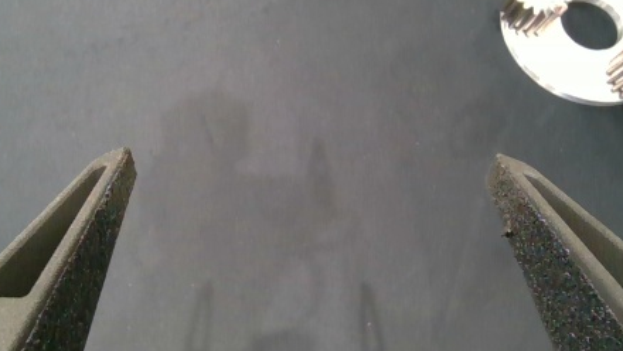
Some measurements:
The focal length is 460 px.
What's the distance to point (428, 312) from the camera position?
30.3 cm.
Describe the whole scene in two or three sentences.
A plain dark grey surface with faint smudges fills most of the view. Two grey gripper fingers with speckled inner faces reach in from the left and right edges. A silvery disc with a round hole and small gear-like parts is partly visible in the top right corner.
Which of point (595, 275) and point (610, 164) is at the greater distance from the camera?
Point (610, 164).
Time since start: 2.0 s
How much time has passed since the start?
2.0 s
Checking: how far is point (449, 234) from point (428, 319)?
5.8 cm.
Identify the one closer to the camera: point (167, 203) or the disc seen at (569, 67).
Point (167, 203).
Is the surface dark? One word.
Yes
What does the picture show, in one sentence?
Two gripper fingers are open over a dark grey surface, with part of a shiny metal disc at the top right.
